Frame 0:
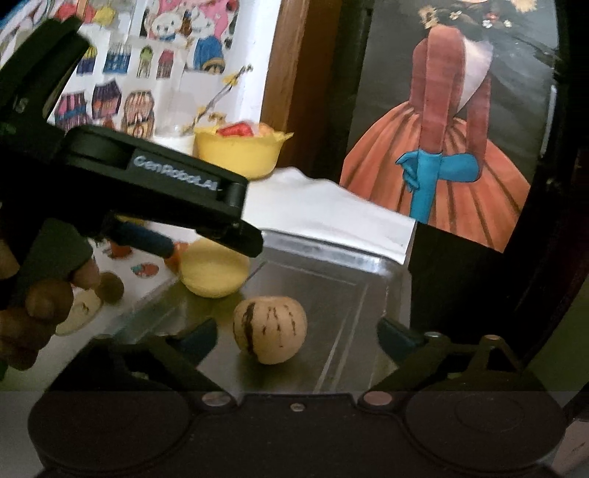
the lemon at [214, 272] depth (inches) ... 8.2
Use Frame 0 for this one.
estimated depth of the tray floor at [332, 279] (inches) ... 11.0
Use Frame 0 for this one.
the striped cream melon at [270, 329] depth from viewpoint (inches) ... 5.5
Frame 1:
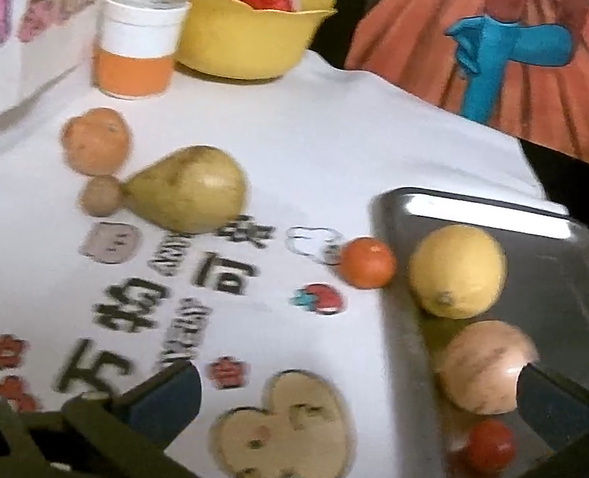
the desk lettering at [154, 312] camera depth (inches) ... 9.6
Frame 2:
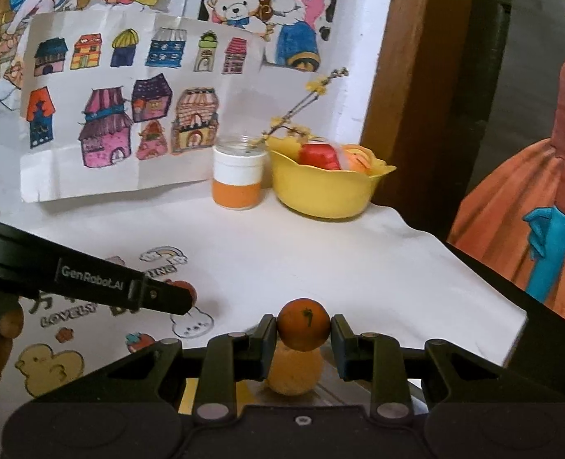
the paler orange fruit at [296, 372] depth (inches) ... 7.7
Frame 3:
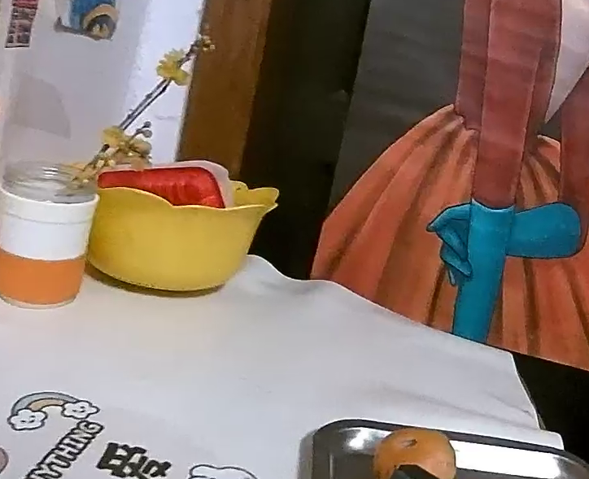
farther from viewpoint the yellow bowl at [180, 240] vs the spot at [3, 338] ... yellow bowl at [180, 240]
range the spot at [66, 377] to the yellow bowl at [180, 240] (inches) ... 7.1
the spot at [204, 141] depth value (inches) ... 27.6
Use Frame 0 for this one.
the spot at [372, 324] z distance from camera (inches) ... 8.8
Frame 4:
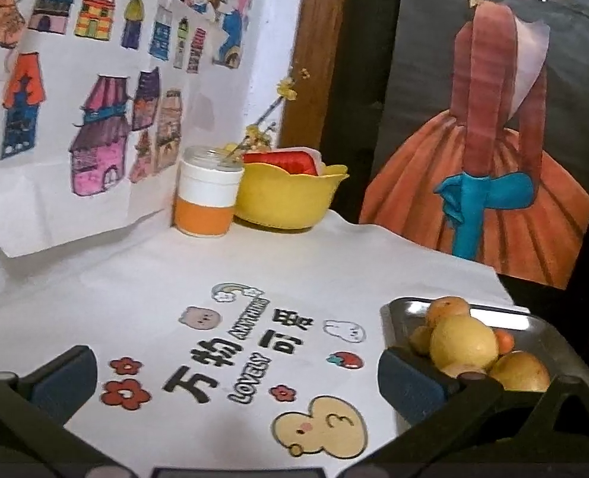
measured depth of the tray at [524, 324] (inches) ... 17.9
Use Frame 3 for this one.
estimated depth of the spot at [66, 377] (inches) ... 14.4
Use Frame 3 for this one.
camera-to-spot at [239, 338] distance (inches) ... 19.7
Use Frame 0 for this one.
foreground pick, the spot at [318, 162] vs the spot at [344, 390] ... spot at [344, 390]
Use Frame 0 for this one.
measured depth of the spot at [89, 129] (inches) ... 2.8
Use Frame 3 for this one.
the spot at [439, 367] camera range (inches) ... 21.4
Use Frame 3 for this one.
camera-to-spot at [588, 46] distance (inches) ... 33.1
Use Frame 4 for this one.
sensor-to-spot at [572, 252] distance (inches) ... 38.3
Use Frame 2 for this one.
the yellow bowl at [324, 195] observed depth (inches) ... 17.6
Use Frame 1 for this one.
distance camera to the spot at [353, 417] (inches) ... 8.6
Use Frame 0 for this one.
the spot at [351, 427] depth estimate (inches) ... 1.8
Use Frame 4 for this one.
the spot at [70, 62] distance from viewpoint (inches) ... 11.8
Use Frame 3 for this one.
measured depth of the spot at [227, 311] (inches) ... 21.7
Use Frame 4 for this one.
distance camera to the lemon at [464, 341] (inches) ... 12.9
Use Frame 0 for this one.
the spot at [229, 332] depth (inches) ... 7.9
